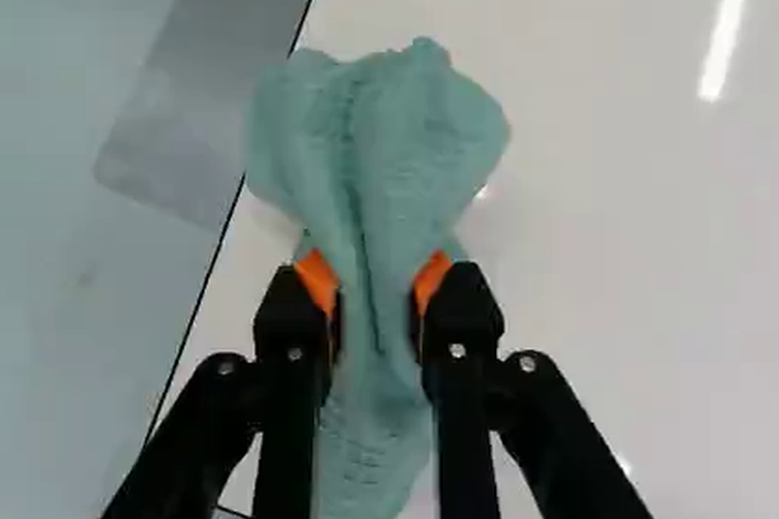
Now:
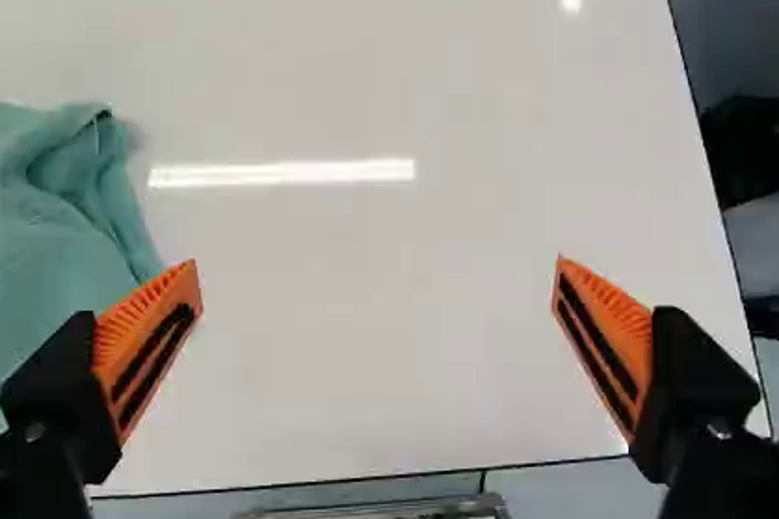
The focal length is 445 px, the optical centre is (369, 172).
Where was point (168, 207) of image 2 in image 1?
[546, 287]
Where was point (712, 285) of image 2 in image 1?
out of view
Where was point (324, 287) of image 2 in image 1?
[698, 447]
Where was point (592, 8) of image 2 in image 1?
out of view
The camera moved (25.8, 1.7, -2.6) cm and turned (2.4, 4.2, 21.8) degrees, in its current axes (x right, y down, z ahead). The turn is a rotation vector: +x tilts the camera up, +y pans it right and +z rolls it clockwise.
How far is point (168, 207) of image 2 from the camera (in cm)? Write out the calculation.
Match in image 1: (546, 287)
Lens distortion: small
Without the rotation = (546, 287) rotated by (-2.4, -4.2, -21.8) degrees = (544, 236)
Shift in x = 544 - 168 = 376 px
Pixels from centre = 544 - 369 = 175 px
Depth = (focal length * move right - pixels from centre * move ahead) / shift = (445 * 25.8 - 175 * (-2.6)) / 376 = (11481 - (-455)) / 376 = 11936 / 376 = 31.7 cm
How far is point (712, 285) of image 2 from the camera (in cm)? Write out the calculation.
Match in image 1: out of view, so can't triangulate
Depth by eye ~ 30.3 cm
